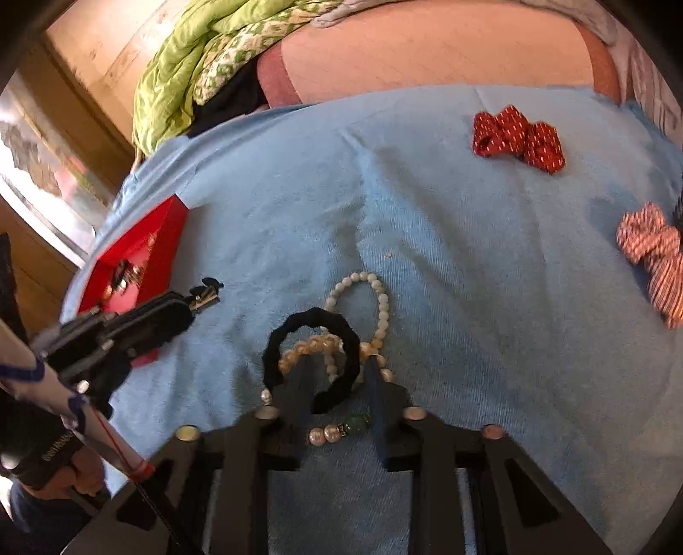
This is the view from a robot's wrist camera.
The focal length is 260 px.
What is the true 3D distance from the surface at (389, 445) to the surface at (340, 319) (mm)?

78 mm

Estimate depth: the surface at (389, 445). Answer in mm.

68 mm

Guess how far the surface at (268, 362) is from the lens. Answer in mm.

138 mm

